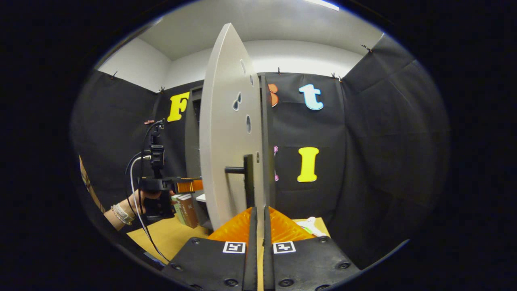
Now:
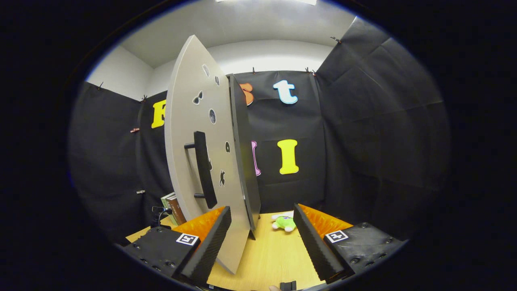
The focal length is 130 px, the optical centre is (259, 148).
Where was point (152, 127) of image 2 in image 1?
[168, 120]
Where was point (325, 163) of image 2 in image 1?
[342, 174]
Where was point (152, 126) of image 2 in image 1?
[168, 119]
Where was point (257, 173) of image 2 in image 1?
[275, 179]
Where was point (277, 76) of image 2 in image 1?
[303, 80]
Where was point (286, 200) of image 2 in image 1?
[299, 207]
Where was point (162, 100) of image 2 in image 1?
[180, 94]
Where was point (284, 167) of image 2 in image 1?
[302, 175]
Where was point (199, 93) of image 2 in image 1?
[238, 96]
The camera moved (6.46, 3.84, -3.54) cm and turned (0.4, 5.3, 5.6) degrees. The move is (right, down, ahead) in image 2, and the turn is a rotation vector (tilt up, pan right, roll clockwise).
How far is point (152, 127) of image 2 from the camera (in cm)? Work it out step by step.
Match in image 1: (168, 120)
Lens distortion: too large to triangulate
Depth ≈ 90.1 cm
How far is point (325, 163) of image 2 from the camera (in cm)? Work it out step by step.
Match in image 1: (342, 174)
Lens distortion: too large to triangulate
Depth ≈ 94.9 cm
